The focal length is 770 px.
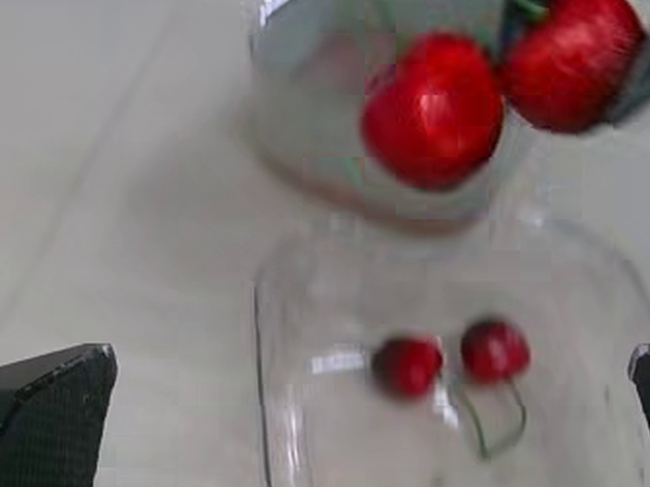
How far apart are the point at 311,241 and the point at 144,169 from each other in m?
0.113

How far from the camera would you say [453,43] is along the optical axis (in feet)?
0.485

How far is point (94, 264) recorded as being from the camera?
15.25 inches

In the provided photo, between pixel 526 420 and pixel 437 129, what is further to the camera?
pixel 526 420

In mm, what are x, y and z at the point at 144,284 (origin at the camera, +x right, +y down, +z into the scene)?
(-90, 20, 378)

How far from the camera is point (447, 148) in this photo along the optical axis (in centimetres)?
14.5

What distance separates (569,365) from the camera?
355 millimetres

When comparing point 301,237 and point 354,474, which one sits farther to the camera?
point 301,237

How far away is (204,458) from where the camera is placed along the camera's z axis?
308 millimetres

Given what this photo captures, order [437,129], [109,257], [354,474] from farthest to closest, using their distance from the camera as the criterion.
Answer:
[109,257]
[354,474]
[437,129]

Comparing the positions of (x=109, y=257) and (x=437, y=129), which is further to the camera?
(x=109, y=257)

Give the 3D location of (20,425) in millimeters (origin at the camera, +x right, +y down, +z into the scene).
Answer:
(-28, 17, 69)

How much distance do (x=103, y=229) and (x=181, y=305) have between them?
0.072 metres

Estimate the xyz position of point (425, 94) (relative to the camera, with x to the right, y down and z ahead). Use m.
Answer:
(0.018, -0.027, 0.143)

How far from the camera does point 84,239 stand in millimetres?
400

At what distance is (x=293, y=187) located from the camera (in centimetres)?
43.6

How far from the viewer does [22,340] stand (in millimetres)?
350

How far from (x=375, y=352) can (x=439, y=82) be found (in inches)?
8.18

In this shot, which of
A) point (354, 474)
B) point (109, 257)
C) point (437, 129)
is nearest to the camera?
point (437, 129)

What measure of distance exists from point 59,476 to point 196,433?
0.811 feet

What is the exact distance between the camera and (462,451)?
320 mm

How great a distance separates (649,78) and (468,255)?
260 mm
